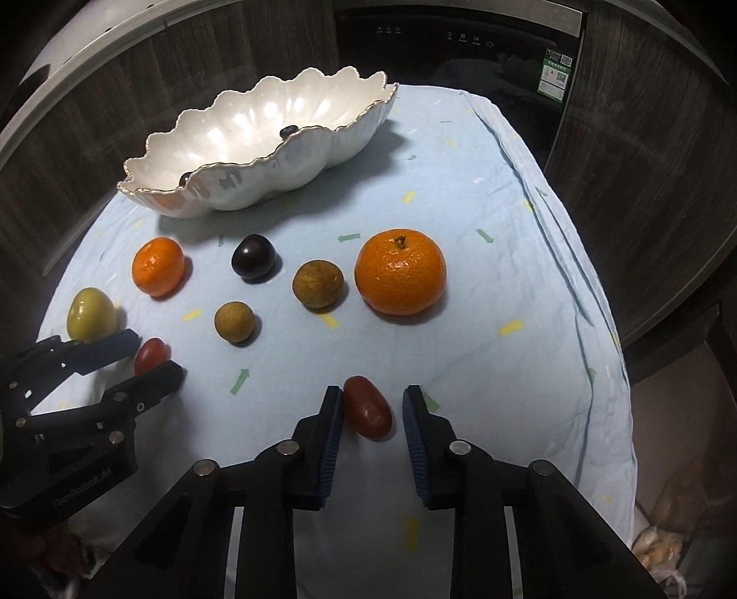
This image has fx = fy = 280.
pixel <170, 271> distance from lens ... 155 mm
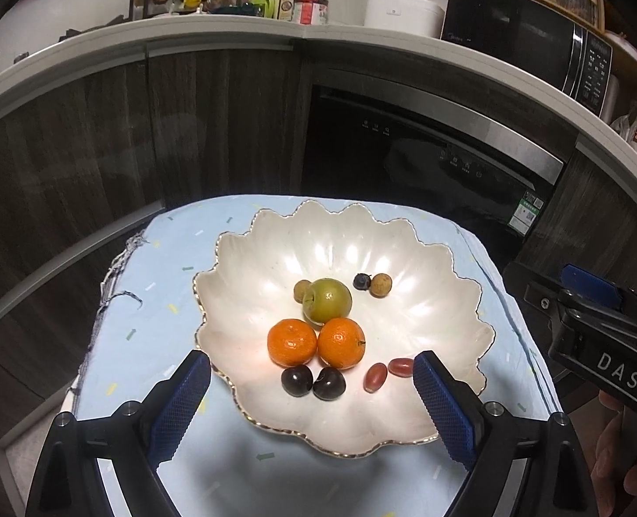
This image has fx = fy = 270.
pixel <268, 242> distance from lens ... 302 mm
